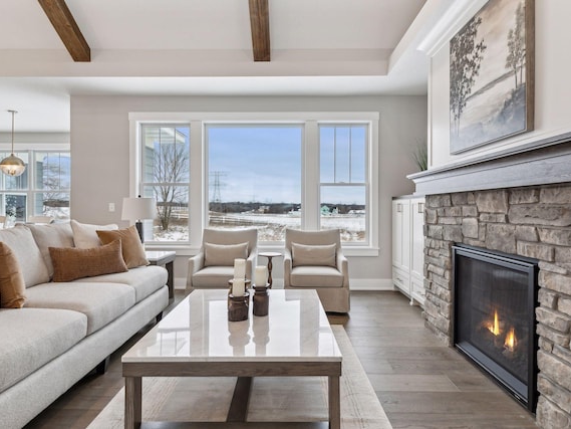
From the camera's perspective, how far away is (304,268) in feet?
13.6

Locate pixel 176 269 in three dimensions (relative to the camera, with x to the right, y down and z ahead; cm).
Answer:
(-148, 75, 528)

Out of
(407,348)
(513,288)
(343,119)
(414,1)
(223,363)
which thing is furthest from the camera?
(343,119)

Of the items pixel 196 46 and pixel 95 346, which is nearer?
pixel 95 346

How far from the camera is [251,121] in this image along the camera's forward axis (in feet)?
17.2

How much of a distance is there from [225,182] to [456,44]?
3391 mm

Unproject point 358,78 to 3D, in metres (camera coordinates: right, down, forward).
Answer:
(0.83, -1.54, 4.44)

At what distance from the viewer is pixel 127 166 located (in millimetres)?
5221

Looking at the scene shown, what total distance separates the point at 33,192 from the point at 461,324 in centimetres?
784

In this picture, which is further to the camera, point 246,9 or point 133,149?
point 133,149

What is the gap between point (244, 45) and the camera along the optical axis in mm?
4304

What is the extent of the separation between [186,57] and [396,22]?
230 centimetres

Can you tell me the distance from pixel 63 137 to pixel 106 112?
3055 millimetres

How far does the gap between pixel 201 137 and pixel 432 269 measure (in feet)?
11.1

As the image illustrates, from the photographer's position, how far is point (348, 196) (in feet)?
17.5

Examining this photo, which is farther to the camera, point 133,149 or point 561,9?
point 133,149

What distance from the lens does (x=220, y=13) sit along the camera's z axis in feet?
12.9

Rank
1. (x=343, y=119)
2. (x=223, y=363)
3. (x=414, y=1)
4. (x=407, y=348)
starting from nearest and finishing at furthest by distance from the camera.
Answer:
(x=223, y=363) → (x=407, y=348) → (x=414, y=1) → (x=343, y=119)

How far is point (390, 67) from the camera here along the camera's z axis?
13.9 ft

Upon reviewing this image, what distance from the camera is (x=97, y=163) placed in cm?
522

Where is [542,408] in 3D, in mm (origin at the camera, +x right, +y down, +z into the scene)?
(1282, 966, 1936)

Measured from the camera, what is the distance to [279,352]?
1.68 m

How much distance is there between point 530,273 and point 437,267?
1329 millimetres
